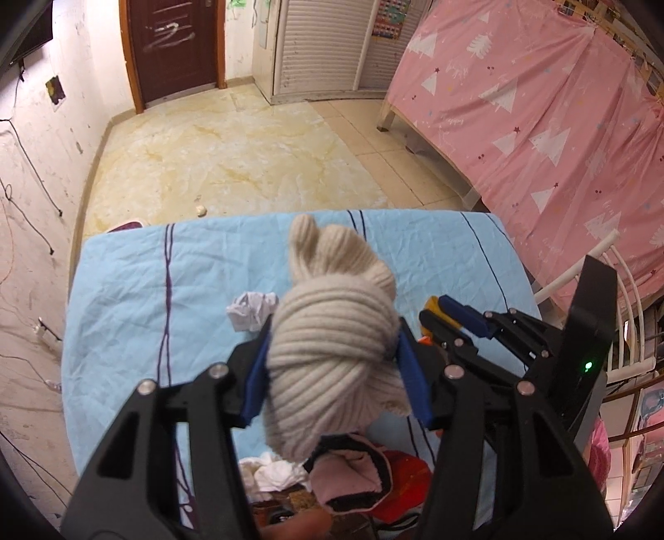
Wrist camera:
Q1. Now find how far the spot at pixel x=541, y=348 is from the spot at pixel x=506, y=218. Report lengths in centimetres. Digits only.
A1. 125.3

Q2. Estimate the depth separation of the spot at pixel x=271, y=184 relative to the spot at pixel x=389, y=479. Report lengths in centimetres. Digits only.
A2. 120.0

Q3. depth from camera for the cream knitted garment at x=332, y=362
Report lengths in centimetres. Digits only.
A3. 9.0

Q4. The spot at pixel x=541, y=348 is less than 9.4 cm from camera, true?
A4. no

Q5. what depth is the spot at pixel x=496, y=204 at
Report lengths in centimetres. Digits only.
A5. 114.5

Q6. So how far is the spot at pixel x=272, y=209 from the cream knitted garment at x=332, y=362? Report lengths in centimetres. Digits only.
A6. 121.4

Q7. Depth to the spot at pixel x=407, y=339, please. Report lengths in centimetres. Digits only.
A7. 10.0

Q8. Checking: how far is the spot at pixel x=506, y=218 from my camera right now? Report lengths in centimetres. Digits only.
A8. 111.4

